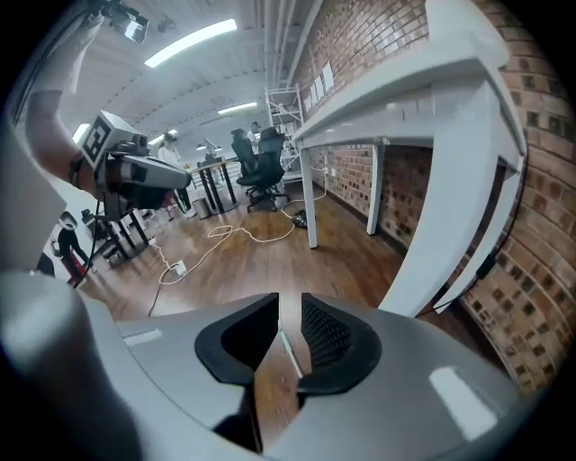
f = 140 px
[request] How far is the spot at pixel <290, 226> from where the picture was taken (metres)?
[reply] 1.340 metres
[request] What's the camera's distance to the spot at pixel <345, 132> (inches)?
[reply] 8.9 inches
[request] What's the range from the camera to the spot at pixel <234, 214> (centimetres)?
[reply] 187.0 centimetres
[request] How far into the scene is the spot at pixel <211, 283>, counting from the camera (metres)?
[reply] 0.830 metres
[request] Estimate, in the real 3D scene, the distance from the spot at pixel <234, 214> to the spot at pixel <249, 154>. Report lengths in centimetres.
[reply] 103.9 centimetres
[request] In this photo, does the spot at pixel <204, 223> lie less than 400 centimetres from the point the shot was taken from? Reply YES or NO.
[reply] YES
